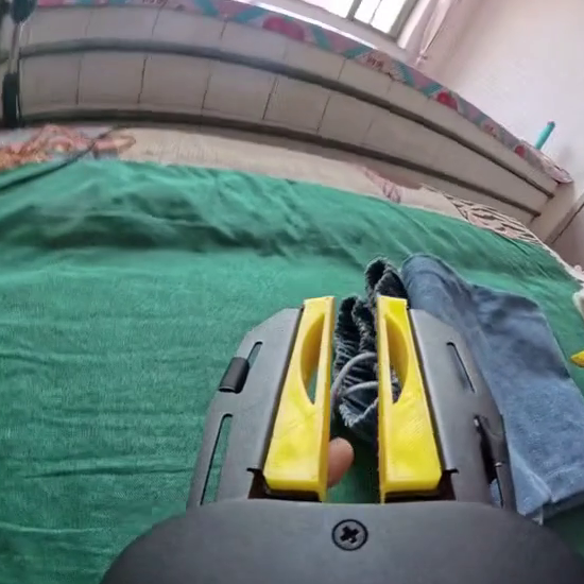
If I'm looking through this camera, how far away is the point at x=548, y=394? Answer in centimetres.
about 30.3 centimetres
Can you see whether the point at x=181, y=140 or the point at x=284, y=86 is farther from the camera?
the point at x=284, y=86
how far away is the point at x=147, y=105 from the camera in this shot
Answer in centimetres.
about 99.5 centimetres
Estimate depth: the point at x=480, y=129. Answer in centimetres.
about 141.7 centimetres
